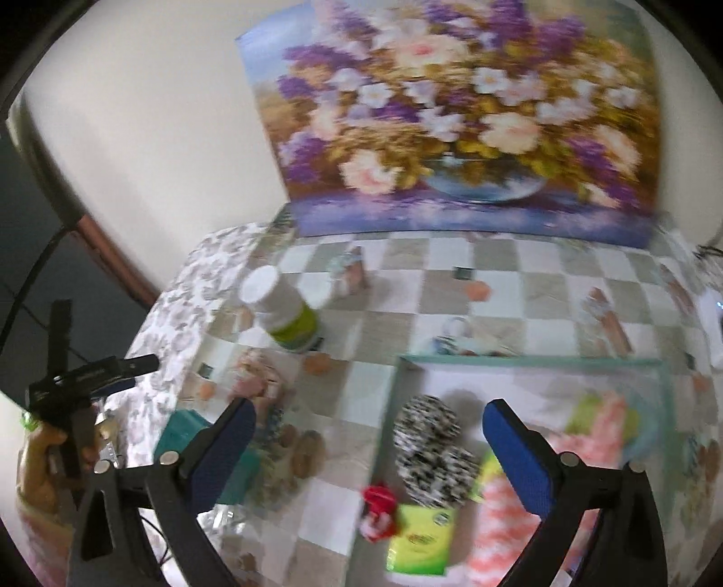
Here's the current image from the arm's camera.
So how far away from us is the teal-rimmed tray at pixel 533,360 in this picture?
21.6 centimeters.
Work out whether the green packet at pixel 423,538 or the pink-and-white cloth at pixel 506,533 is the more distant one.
The green packet.
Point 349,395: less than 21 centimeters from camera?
No.
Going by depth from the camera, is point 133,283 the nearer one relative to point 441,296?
No.
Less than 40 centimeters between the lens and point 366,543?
Yes.
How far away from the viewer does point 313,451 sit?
25.4 centimeters.
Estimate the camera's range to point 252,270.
44.5 centimeters.
